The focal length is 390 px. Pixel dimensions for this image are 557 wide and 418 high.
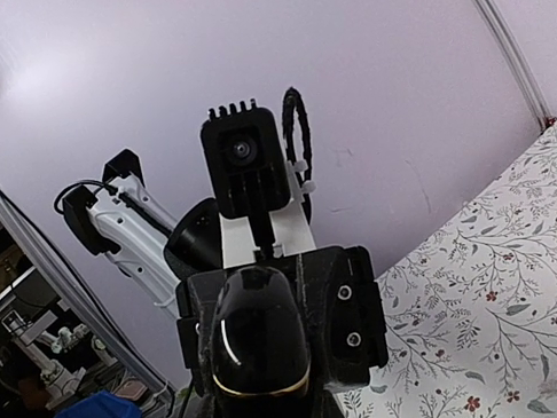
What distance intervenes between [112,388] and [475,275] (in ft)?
3.204

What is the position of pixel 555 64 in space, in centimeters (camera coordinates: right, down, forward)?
(56.3, -29.0, 61.8)

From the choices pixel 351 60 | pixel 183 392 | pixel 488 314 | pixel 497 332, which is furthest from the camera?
pixel 183 392

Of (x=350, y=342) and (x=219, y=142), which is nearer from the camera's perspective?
(x=350, y=342)

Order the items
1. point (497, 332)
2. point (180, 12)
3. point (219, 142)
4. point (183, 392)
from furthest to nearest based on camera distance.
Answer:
point (183, 392)
point (180, 12)
point (497, 332)
point (219, 142)

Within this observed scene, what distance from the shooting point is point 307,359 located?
0.269 ft

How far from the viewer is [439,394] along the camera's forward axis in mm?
386

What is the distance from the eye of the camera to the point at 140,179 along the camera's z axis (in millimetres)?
410

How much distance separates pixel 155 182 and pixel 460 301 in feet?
1.746

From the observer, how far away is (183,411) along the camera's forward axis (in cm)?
67.0

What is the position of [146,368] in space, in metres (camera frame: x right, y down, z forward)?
(-0.271, 0.329, 0.729)

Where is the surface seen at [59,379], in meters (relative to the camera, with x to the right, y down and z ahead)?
(-0.740, 0.583, 1.094)

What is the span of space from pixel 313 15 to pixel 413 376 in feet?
1.991

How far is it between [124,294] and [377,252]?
0.501 m

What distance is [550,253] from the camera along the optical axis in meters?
0.438

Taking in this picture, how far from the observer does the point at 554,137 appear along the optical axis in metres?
0.642

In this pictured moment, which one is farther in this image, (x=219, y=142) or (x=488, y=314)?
(x=488, y=314)

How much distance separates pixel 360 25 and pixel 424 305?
19.80 inches

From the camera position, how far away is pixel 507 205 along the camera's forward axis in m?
0.593

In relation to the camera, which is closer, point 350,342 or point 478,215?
point 350,342

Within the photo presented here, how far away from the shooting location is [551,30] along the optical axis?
22.48 inches

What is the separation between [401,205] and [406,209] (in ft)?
0.042

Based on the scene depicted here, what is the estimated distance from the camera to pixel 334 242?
73.8 centimetres
